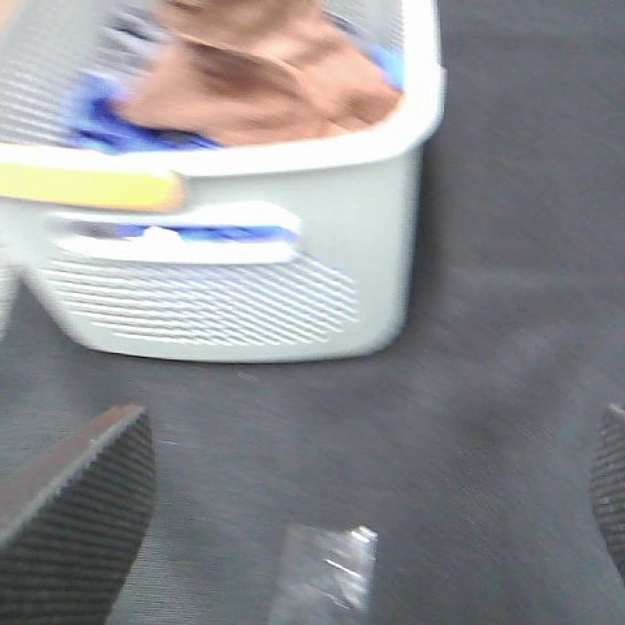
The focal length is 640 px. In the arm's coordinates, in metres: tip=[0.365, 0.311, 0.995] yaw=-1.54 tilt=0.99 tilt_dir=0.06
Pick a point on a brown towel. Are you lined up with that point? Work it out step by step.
Brown towel: at (268, 72)
Where the gripper would land if lowered vertically: below the image
Error right in the image: about -0.079 m
Error up in the image: about 0.357 m
Image right, in the arm's axes = (cos(yaw), sin(yaw)) = (cos(-1.54), sin(-1.54)) = (0.031, -1.000)
Image up, in the arm's axes = (-sin(yaw), cos(yaw)) = (1.000, 0.031)
Move = error right * image right + error up * image up = -0.079 * (0.031, -1.000) + 0.357 * (1.000, 0.031) = (0.355, 0.090) m
Goal = tip + move = (0.365, 0.311) + (0.355, 0.090) = (0.720, 0.401) m
Distance to move = sqrt(0.355^2 + 0.090^2) = 0.366 m
Lined up (within 0.02 m)? 0.366 >= 0.02, so no
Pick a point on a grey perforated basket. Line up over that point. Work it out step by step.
Grey perforated basket: at (222, 261)
Where the gripper would land if lowered vertically: below the image
Error right in the image: about -0.081 m
Error up in the image: about 0.160 m
Image right, in the arm's axes = (cos(yaw), sin(yaw)) = (cos(-1.54), sin(-1.54)) = (0.031, -1.000)
Image up, in the arm's axes = (-sin(yaw), cos(yaw)) = (1.000, 0.031)
Move = error right * image right + error up * image up = -0.081 * (0.031, -1.000) + 0.160 * (1.000, 0.031) = (0.157, 0.086) m
Goal = tip + move = (0.365, 0.311) + (0.157, 0.086) = (0.522, 0.397) m
Distance to move = sqrt(0.157^2 + 0.086^2) = 0.179 m
Lined up before the move (within 0.02 m)? 0.179 >= 0.02, so no
